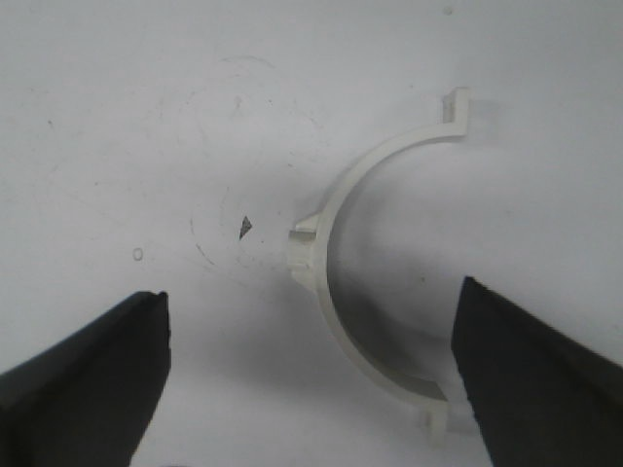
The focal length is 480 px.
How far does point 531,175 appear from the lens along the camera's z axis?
218 mm

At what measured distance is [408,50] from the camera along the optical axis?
0.724 ft

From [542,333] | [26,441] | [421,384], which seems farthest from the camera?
[421,384]

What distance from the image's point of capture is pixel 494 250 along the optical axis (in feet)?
0.715

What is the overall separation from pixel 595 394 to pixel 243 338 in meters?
0.170

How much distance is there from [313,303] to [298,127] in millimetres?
81

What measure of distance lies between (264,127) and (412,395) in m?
0.133

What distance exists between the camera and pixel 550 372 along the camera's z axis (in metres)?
0.079

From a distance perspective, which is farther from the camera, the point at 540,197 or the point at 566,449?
the point at 540,197

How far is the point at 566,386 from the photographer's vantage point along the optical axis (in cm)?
7.5

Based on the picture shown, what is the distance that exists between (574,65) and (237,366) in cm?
20.6

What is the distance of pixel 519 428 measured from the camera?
87 millimetres

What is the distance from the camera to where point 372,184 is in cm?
22.0

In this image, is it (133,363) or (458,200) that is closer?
(133,363)

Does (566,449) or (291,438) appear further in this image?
(291,438)

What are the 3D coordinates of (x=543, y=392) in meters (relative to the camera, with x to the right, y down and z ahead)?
(0.039, 0.030, 0.080)

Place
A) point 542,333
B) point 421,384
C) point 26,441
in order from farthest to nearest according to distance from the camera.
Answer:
point 421,384, point 542,333, point 26,441

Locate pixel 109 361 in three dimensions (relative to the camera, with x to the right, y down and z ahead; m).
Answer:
(-0.035, 0.026, 0.084)

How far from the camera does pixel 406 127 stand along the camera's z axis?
8.66 inches

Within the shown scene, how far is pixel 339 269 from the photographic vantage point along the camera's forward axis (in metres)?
0.219

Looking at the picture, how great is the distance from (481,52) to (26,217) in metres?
0.222

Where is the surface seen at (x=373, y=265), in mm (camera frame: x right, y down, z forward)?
(28, 24, 219)
